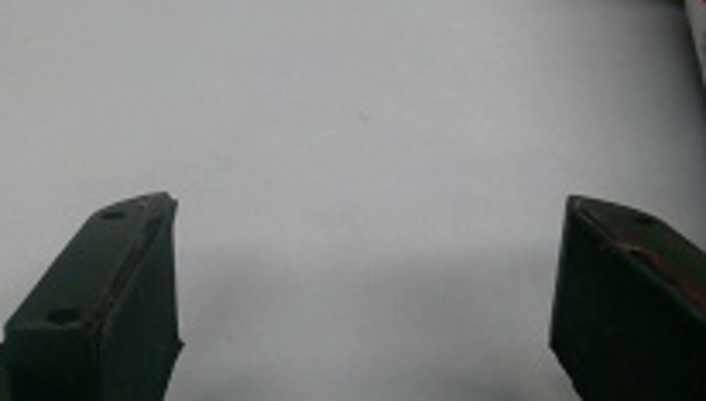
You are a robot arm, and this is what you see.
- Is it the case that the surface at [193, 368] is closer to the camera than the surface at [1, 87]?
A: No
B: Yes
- B
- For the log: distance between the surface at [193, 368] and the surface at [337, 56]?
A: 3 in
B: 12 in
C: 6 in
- A
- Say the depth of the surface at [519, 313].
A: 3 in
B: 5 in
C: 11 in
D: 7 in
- B
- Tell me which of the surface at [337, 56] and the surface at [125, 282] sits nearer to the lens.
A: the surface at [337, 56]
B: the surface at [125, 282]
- B
